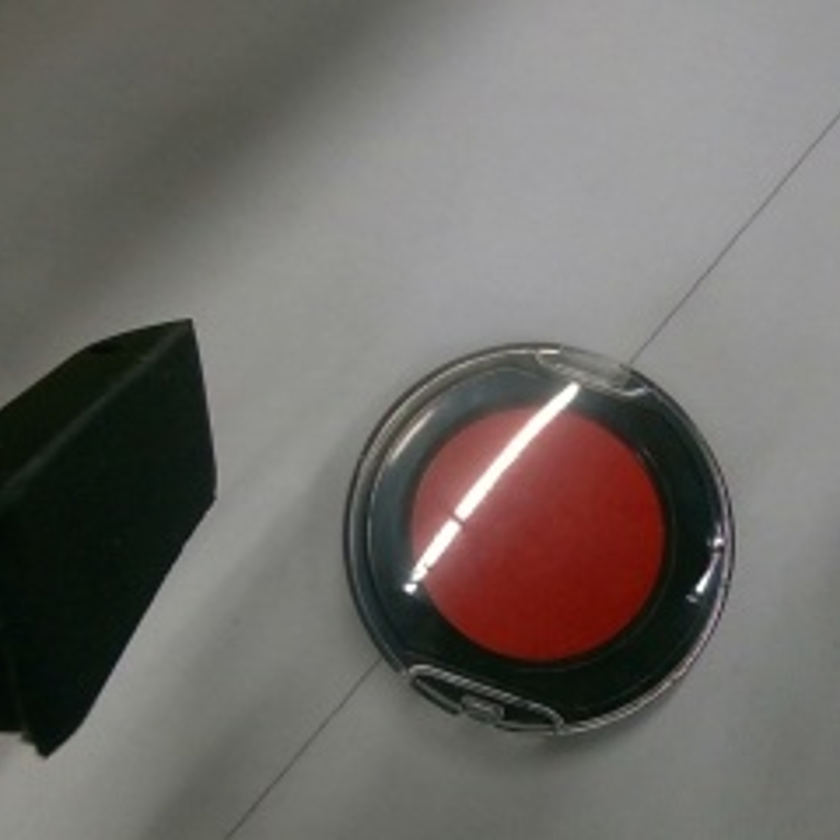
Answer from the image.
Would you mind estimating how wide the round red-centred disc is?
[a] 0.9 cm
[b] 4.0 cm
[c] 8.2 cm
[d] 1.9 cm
[b] 4.0 cm

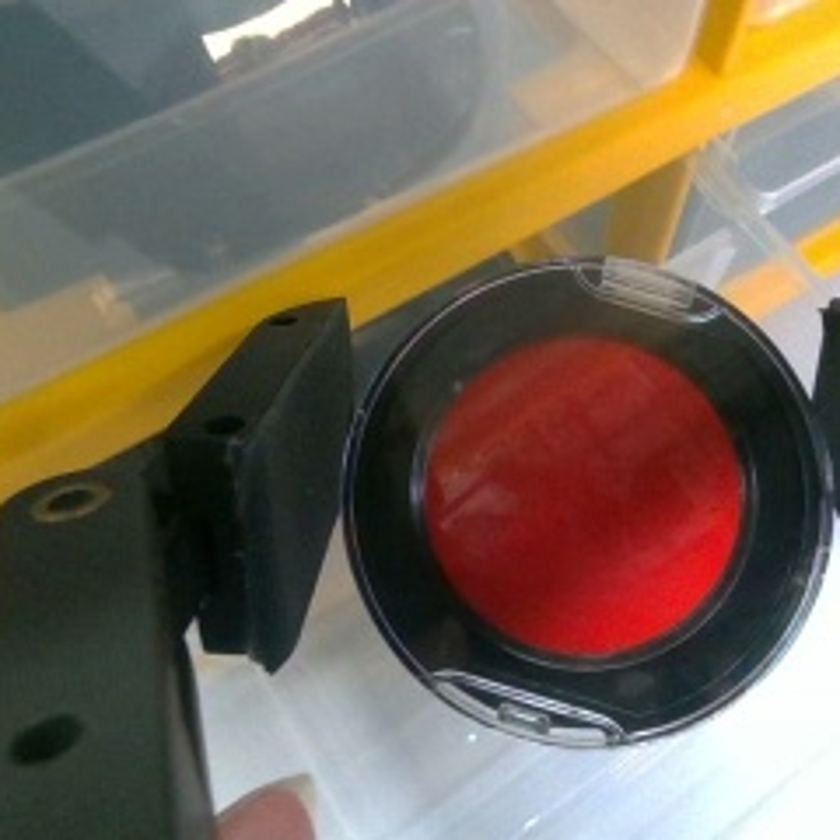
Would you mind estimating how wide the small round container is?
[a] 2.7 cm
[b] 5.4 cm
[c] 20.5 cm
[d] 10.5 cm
[b] 5.4 cm

